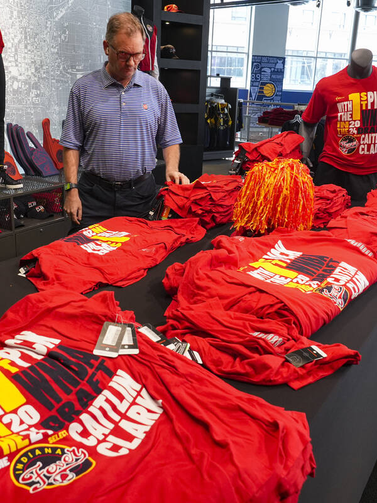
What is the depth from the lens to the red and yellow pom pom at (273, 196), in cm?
181.2
